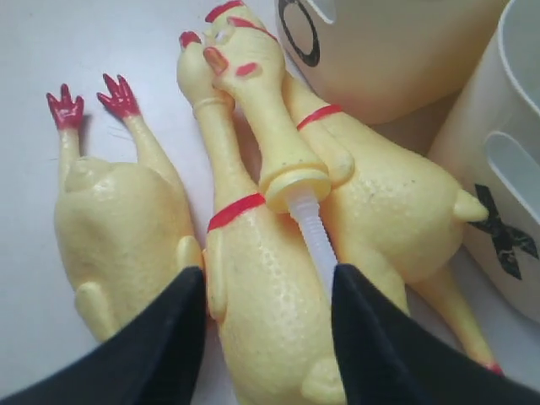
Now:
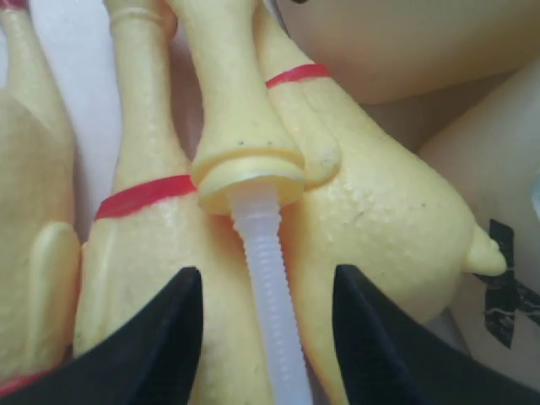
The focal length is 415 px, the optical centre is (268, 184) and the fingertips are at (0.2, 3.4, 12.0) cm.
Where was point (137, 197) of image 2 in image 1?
[230, 212]
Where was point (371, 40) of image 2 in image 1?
[365, 80]
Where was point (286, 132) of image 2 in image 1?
[312, 153]
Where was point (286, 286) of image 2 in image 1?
[327, 243]
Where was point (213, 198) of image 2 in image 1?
[274, 200]
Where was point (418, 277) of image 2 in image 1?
[419, 229]
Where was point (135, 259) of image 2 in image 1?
[236, 248]
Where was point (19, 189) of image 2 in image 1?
[164, 217]
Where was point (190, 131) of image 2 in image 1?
[256, 170]
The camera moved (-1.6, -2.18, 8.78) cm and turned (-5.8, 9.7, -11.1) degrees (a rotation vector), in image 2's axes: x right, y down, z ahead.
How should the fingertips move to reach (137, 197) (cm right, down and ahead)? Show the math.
Match in image 1: (230, 212)
Lens distortion: small
With the camera's turn undone = (230, 212) rotated by (5.8, -9.7, 11.1) degrees = (157, 155)
Shift in y = 155 − 197 = -42 px
Pixels from centre = 155 − 184 = -29 px
Depth = (focal length × move down − pixels from centre × move ahead) / shift = (415 × (-2.18) − (-29) × 8.78) / (-42) = (-904.7 − (-254.62)) / (-42) = -650.08 / (-42) = 15.5 cm
Right of the camera = (x − centre x) × depth / focal length = (137 − 268) × 15.5 / 415 = -4.9 cm
Down from the camera = (y − centre y) × depth / focal length = (197 − 184) × 15.5 / 415 = 0.5 cm
Offset = (right, down, depth) − fingertips = (-4.9, 0.5, 15.5) − (0.2, 3.4, 12.0) = (-5.1, -2.9, 3.5) cm
Between the fingers? no
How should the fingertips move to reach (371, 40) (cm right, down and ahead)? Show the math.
Match in image 1: (365, 80)
Lens distortion: small
With the camera's turn undone = (365, 80) rotated by (5.8, -9.7, 11.1) degrees = (317, 52)
Shift in x = 317 − 371 = -54 px
Pixels from centre = 317 − 268 = 49 px
Depth = (focal length × move right − pixels from centre × move ahead) / shift = (415 × (-1.6) − 49 × 8.78) / (-54) = (-664 − 430.22) / (-54) = -1094.22 / (-54) = 20.3 cm
Right of the camera = (x − centre x) × depth / focal length = (371 − 268) × 20.3 / 415 = 5.0 cm
Down from the camera = (y − centre y) × depth / focal length = (40 − 184) × 20.3 / 415 = -7.0 cm
Offset = (right, down, depth) − fingertips = (5.0, -7.0, 20.3) − (0.2, 3.4, 12.0) = (4.8, -10.4, 8.3) cm
Between the fingers? no
